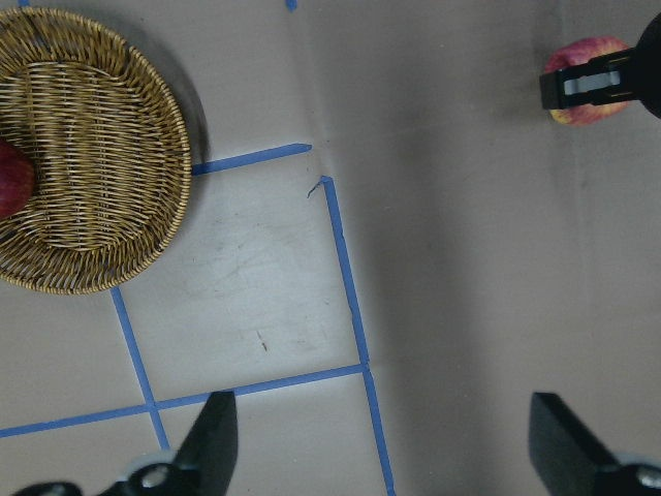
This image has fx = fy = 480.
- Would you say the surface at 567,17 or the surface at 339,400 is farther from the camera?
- I think the surface at 339,400.
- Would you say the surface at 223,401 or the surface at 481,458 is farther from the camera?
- I think the surface at 481,458.
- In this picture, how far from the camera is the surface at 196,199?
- Maybe 46.9 centimetres.
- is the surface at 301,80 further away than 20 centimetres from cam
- yes
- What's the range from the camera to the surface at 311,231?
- I'd say 47.9 centimetres.
